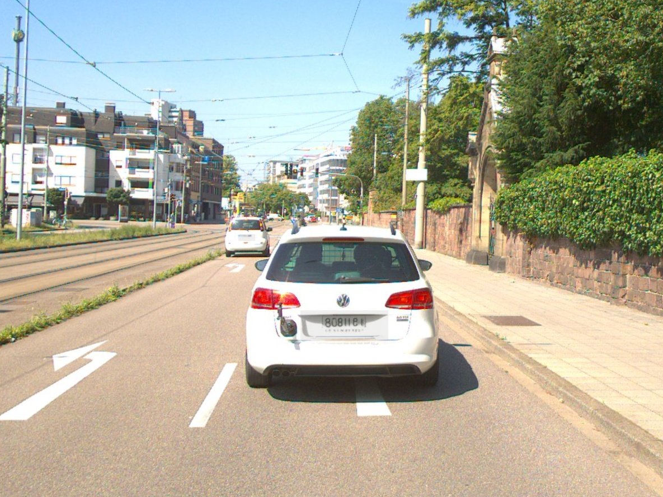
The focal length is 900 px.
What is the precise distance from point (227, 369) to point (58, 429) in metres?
2.85

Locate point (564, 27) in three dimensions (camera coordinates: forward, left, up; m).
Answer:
(19.50, -5.14, 4.66)

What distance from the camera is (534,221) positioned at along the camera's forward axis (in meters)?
20.8

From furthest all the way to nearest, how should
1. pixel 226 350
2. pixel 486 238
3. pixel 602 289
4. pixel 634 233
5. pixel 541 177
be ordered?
pixel 486 238 > pixel 541 177 > pixel 602 289 > pixel 634 233 > pixel 226 350

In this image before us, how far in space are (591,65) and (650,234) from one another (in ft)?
25.8

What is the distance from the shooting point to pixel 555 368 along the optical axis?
844cm

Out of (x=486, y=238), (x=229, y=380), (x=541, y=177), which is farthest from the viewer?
(x=486, y=238)

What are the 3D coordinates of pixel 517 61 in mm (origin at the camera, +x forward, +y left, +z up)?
(23317, -4872, 4673)

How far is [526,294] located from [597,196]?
2435mm

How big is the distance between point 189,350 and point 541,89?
14.2 m

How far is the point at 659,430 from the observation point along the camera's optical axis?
5947mm

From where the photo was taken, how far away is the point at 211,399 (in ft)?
25.9

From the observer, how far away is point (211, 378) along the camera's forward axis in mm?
8627

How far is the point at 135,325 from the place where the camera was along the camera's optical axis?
12994 millimetres

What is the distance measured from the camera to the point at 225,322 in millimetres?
13768

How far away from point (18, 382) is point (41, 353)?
228 centimetres

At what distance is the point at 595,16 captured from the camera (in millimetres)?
19353

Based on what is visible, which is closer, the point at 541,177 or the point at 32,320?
the point at 32,320

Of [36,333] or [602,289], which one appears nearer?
[36,333]

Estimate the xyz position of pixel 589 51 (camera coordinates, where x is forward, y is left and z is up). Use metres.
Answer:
(19.12, -5.59, 4.08)

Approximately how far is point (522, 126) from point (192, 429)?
16991 mm

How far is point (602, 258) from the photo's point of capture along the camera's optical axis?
1614 centimetres

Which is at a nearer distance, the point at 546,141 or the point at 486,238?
the point at 546,141
